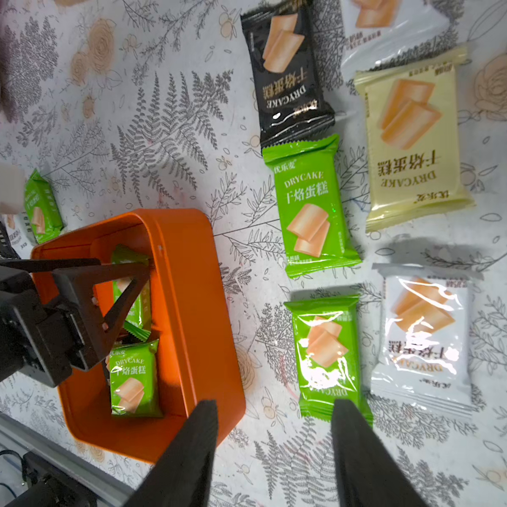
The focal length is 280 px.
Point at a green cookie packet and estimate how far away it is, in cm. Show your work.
Pixel: (318, 249)
Edge pixels: (279, 213), (340, 200)
Size in the image = √((340 − 279)² + (213 − 200)²) = 62 px
Real size ≈ 4.1 cm
Depth = focal length × real size ÷ size in the image = 280 × 4.1 ÷ 62 = 18.5 cm
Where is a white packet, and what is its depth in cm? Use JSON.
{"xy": [389, 27], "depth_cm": 14.6}
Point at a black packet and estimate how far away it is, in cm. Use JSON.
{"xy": [296, 113], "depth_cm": 17.6}
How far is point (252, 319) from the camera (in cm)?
23.1
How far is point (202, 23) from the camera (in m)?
0.216
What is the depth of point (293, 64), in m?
0.172
